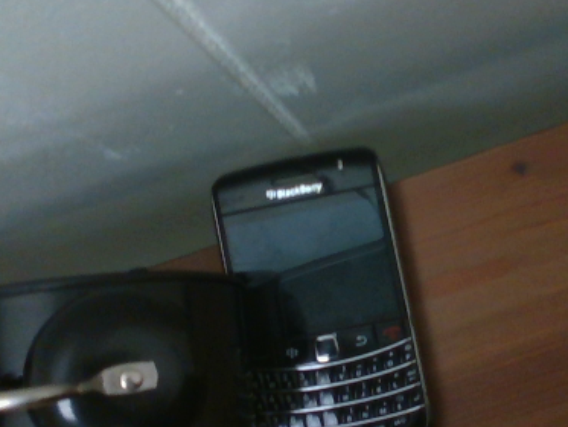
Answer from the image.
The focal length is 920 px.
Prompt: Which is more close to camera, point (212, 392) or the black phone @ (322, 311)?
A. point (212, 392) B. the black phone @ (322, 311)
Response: A

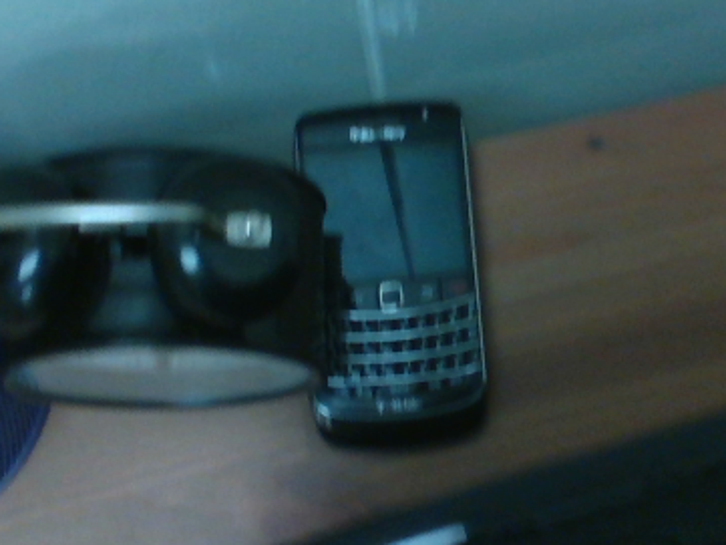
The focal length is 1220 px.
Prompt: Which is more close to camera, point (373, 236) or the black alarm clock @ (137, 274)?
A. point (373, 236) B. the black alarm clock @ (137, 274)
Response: B

